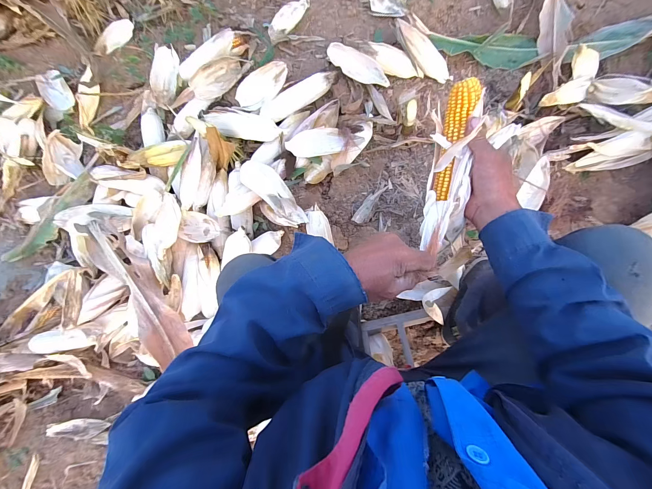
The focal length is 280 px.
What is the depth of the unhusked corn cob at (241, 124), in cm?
79.5
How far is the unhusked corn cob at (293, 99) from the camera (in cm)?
80.5
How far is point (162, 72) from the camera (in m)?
0.82
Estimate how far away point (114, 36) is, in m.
0.90
